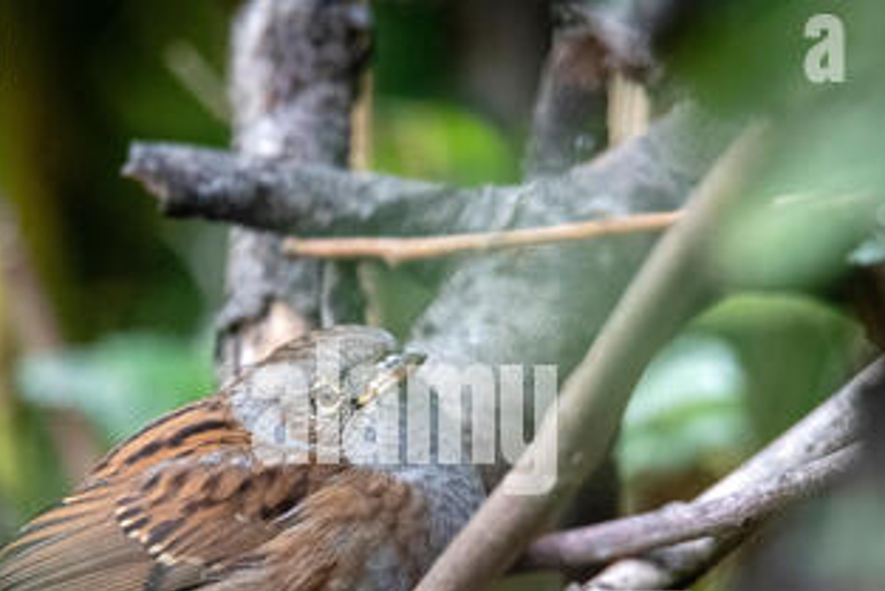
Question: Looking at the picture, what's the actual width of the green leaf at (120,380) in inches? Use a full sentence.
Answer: The physical width of the green leaf at (120,380) comes out to 1.0 in.

